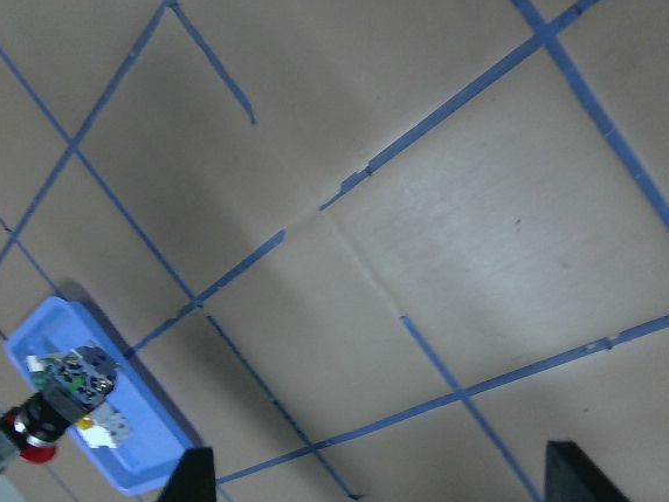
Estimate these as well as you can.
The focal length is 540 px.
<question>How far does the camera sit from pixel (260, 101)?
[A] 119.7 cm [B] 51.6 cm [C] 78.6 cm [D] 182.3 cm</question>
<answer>B</answer>
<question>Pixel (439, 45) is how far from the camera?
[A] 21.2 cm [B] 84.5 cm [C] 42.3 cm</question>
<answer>C</answer>
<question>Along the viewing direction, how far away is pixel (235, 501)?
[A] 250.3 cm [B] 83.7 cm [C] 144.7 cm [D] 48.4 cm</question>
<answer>B</answer>
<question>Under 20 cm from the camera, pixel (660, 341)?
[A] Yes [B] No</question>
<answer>B</answer>
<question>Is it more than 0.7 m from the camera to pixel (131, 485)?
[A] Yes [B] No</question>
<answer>A</answer>
